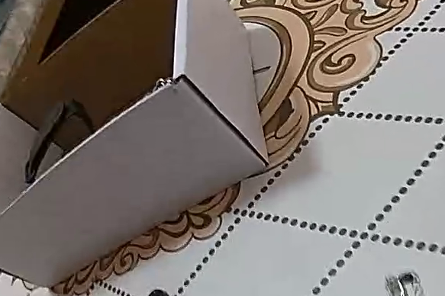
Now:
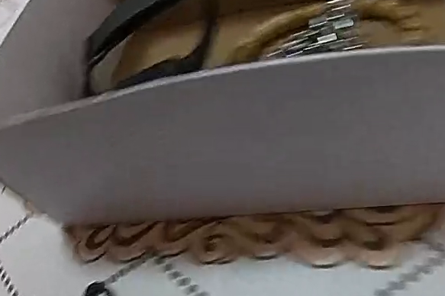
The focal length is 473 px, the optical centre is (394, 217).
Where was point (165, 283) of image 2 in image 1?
[105, 294]
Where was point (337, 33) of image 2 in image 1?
hidden
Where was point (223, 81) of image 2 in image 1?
[73, 159]
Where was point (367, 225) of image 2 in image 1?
[199, 214]
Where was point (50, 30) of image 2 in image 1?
[4, 169]
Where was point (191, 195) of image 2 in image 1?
[101, 234]
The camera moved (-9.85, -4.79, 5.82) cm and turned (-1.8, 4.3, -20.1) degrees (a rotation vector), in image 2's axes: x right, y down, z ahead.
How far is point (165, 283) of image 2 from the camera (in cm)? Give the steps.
In image 1: (105, 294)
Lens distortion: too large to triangulate
Depth ≈ 15.4 cm
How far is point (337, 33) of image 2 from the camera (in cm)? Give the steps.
In image 1: hidden, so can't triangulate
Depth ≈ 18.7 cm
